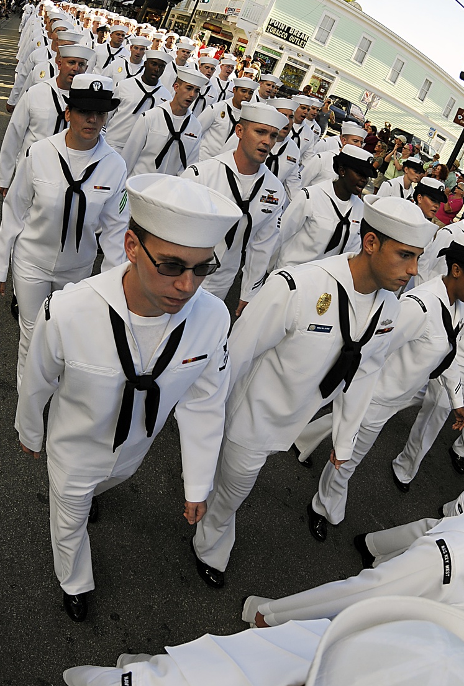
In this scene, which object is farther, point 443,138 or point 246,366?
point 443,138

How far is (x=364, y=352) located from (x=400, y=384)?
1.26m

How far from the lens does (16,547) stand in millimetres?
4001

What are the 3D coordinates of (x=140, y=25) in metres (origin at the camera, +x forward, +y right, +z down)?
(21.14, -2.99, -10.37)

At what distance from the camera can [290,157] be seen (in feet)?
31.9

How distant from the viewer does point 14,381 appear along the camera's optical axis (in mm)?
5475

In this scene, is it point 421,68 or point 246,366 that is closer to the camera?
point 246,366

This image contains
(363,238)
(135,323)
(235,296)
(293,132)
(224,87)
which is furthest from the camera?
(224,87)

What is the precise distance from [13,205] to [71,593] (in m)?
2.72

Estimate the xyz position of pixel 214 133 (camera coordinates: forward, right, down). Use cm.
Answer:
(1005, -27, -323)

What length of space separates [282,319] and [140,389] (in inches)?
44.6

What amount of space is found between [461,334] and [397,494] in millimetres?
1653

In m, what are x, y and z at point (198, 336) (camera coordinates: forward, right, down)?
(3.10, -0.16, -0.03)

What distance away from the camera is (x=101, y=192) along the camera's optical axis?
4779 millimetres

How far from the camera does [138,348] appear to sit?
2.97m

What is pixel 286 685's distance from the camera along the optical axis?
1902mm

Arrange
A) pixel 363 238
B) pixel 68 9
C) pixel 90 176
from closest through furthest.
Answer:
1. pixel 363 238
2. pixel 90 176
3. pixel 68 9

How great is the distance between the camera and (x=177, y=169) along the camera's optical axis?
28.8 feet

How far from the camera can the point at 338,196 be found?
6.65 m

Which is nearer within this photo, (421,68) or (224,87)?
(224,87)

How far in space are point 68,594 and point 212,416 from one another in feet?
4.39

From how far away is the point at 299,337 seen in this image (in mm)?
3893

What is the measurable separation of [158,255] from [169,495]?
2670 mm
